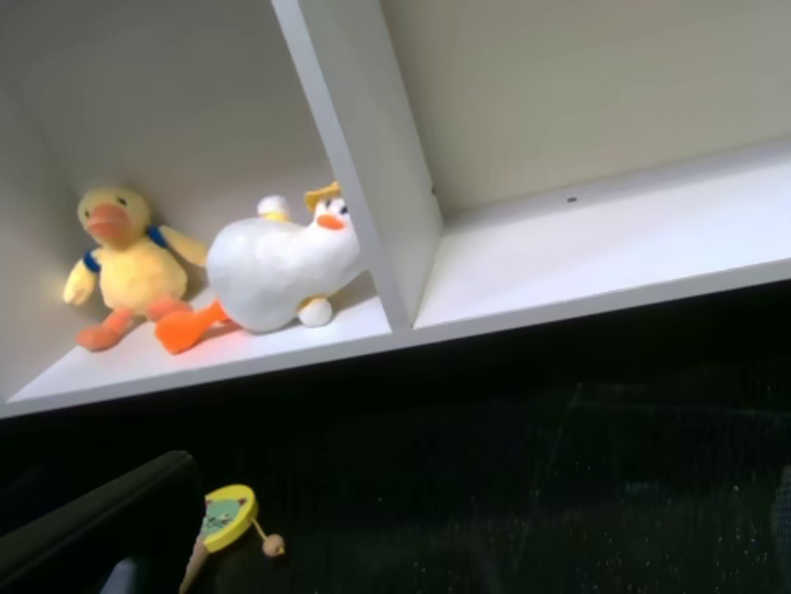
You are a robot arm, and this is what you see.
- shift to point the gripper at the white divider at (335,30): 0.073 meters to the left, 0.065 meters up
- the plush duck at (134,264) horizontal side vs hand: Left
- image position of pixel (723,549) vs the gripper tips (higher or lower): Lower
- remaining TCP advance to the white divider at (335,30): 0.258 meters
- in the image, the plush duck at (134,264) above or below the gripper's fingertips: Above
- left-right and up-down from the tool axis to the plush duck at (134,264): 0.268 meters to the left, 0.105 meters down
